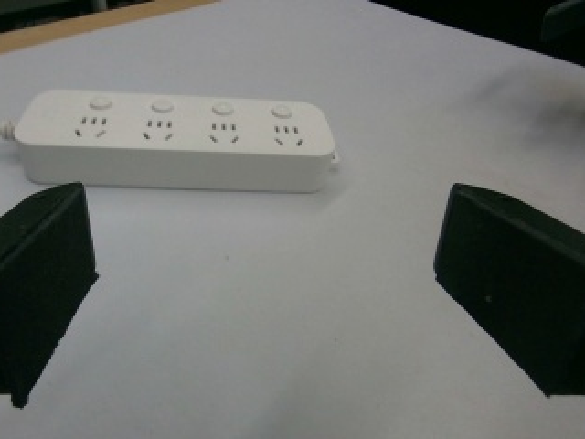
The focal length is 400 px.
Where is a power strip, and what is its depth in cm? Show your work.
Pixel: (114, 139)
Edges: (15, 134), (332, 149)
Size in pixels = sqrt((332 - 15)^2 + (149 - 134)^2) = 317 px
Physical size ≈ 19.9 cm
Distance from the camera = focal length * physical size / size in pixels = 400 * 19.9 / 317 = 25.1 cm
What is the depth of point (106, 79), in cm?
37.0
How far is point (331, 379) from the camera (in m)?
0.180
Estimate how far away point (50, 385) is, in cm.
16.9
